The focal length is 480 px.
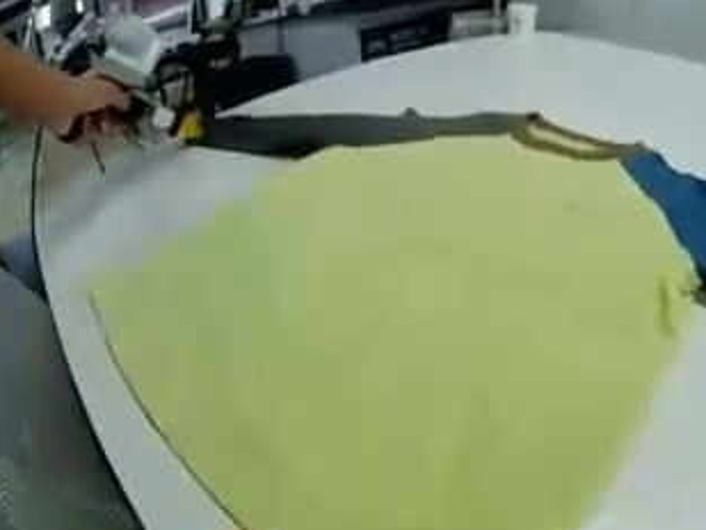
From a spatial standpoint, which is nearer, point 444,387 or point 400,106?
point 444,387

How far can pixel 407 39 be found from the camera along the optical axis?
233.4cm

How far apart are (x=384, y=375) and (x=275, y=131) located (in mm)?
433

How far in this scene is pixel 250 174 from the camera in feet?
1.588

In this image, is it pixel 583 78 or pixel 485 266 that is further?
pixel 583 78

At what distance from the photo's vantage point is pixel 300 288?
30.1cm

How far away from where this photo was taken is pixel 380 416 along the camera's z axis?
210 mm

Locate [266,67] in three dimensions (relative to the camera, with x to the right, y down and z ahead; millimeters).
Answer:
(-570, -1151, 2670)

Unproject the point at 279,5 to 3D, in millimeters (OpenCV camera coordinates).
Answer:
(-542, -1551, 2623)

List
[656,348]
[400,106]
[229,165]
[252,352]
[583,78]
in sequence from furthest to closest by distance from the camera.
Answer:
[583,78] > [400,106] > [229,165] > [252,352] > [656,348]

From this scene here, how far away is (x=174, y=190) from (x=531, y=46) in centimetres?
77.6

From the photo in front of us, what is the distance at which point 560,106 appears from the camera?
21.12 inches

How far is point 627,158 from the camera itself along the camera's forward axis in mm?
377

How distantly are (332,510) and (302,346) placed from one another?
3.93 inches

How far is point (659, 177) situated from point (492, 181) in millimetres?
145

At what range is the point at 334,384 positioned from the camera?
9.10 inches

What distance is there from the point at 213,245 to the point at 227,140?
26.8 cm

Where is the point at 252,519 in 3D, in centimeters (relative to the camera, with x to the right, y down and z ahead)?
(-4.8, 10.1, 17.9)

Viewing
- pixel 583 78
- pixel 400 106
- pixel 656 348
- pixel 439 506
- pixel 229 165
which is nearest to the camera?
pixel 439 506

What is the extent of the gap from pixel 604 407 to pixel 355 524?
12.0 cm

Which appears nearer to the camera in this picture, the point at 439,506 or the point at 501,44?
the point at 439,506

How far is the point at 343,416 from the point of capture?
0.214 metres

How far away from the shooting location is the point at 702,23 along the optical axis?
1.849 metres
